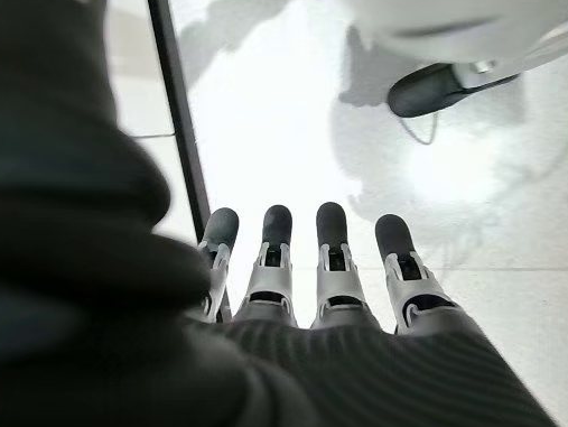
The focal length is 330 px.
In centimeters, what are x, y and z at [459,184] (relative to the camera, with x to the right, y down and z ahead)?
(27.7, -4.6, 53.7)

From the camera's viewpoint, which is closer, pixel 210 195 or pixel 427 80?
pixel 427 80

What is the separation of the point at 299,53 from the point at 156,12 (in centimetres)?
26.3

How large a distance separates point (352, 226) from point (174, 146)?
0.357 m

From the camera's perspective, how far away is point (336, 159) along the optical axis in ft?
1.939

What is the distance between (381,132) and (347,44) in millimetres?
149

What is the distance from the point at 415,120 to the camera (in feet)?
1.765

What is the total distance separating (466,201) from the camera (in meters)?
0.539

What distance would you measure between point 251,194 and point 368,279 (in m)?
0.275

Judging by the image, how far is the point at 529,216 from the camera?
1.690 ft

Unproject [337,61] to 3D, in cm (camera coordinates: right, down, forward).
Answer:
(8.7, -24.8, 55.4)

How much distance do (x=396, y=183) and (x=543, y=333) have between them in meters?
0.339

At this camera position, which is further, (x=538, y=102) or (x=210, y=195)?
(x=210, y=195)

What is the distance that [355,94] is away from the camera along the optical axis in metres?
0.557

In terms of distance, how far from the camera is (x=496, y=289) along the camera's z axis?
0.554 meters

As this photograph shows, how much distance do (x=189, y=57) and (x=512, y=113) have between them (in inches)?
21.45

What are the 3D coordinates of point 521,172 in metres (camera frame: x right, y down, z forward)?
(0.351, -0.061, 0.505)

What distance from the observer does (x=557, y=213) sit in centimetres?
50.2

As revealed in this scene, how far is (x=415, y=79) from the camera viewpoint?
0.499 metres

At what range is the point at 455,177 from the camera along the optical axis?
0.537 metres
